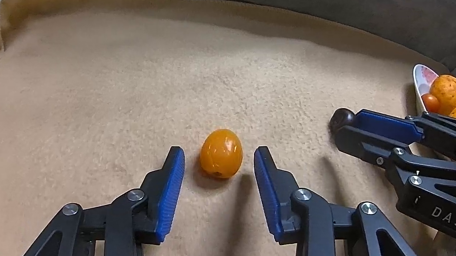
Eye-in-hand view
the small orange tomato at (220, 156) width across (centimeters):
2.3
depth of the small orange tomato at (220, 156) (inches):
4.5
